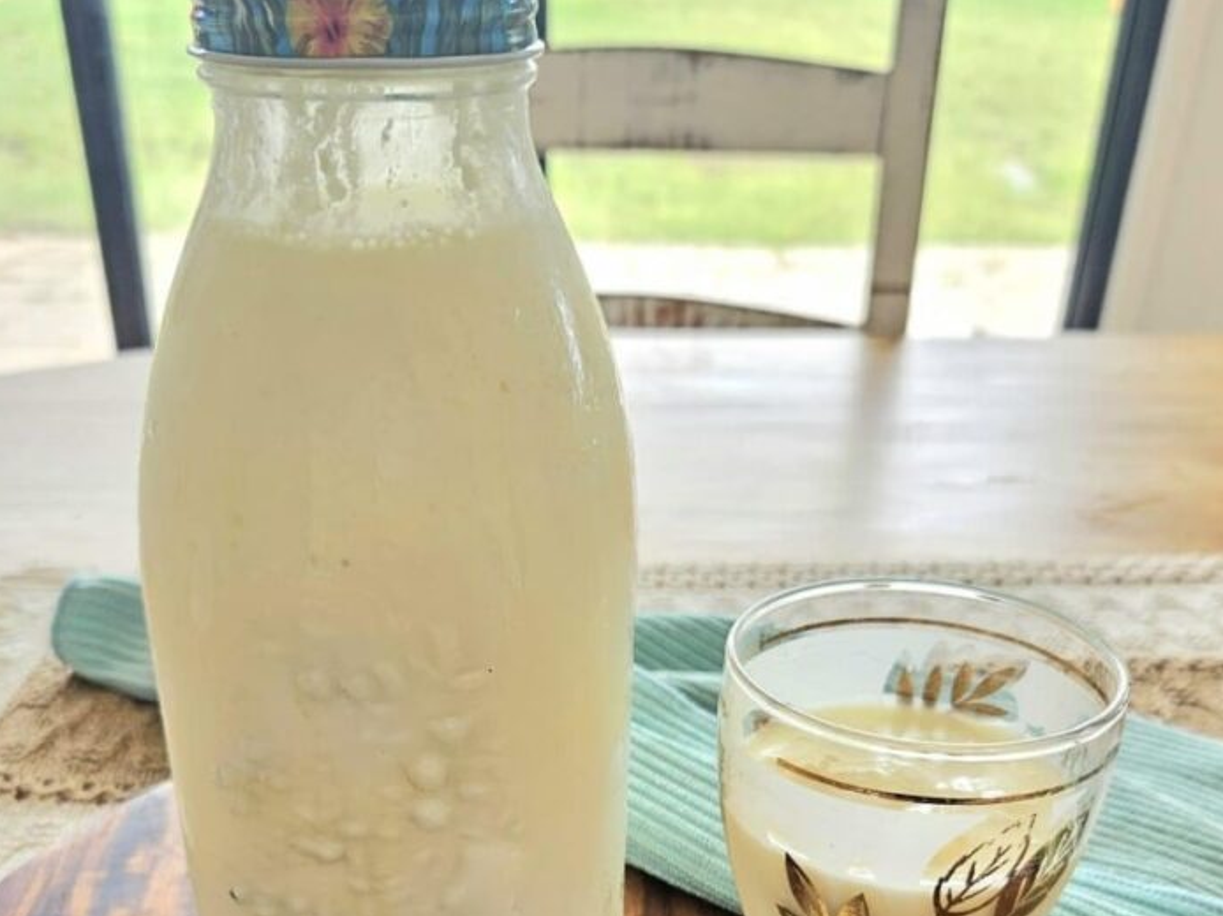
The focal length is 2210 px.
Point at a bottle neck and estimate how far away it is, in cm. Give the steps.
Position in the image: (372, 148)
Endpoints: (217, 148), (531, 145)
Size in the image = √((531 - 217)² + (148 - 145)²) = 314 px
Actual size ≈ 5.1 cm
Distance = focal length · actual size / size in the image = 2210 · 5.1 / 314 = 35.9 cm
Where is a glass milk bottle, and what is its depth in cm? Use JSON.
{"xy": [386, 554], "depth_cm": 36.6}
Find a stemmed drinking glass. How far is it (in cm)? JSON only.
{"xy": [896, 878], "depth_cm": 39.1}
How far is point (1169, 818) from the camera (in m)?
0.521
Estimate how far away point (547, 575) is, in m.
0.375
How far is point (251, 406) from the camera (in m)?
0.365
